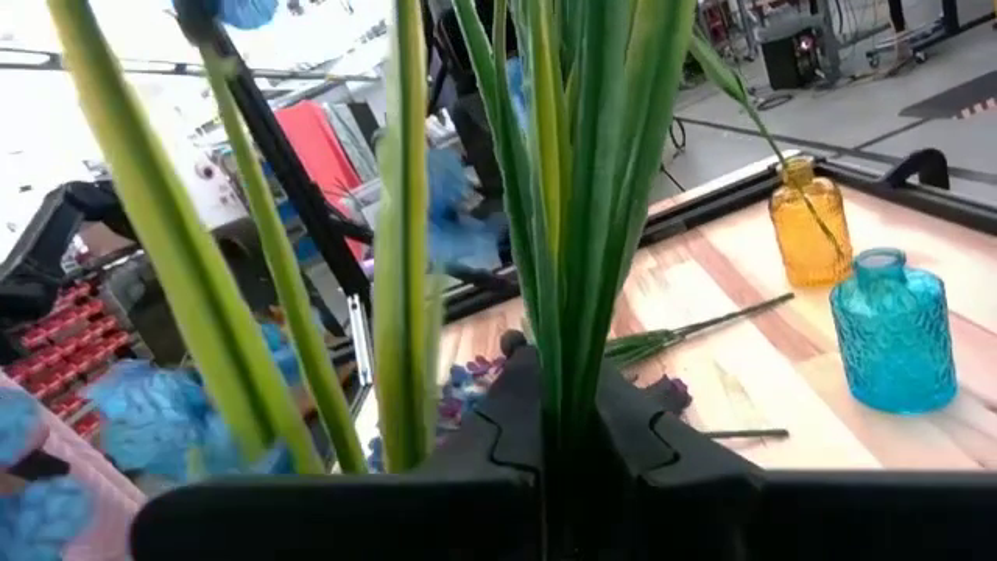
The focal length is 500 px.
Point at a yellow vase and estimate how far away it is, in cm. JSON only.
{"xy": [818, 262], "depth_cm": 50.8}
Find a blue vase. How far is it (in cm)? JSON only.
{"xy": [888, 303], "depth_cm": 32.8}
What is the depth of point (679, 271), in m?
0.669
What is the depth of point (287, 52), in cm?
420.2
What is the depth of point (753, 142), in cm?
383.3
